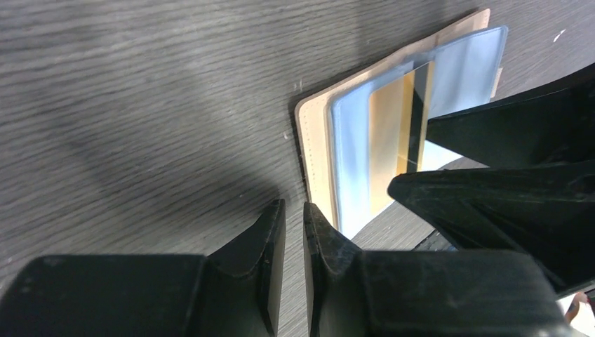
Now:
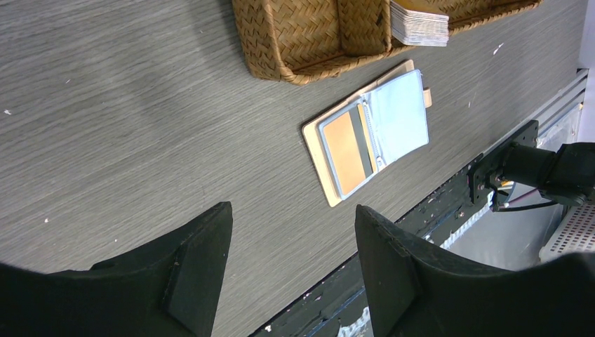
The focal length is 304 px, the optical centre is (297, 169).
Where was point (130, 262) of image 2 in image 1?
on the gripper
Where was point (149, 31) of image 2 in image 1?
out of view
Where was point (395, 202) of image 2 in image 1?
[403, 238]
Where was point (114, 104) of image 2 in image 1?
out of view
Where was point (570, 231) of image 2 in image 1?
hidden
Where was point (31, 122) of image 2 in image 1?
out of view
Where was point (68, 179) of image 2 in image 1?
out of view
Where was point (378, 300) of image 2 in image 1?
on the gripper
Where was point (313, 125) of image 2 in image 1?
[321, 102]
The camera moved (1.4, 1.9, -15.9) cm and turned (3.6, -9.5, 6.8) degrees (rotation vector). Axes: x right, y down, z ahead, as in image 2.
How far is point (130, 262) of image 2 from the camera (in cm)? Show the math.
Same point in image 1: it moves with the camera, so can't triangulate
Depth by eye ≈ 7.1 cm
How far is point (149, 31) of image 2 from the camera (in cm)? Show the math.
Same point in image 1: out of view, so can't triangulate
Depth by eye ≈ 20.5 cm
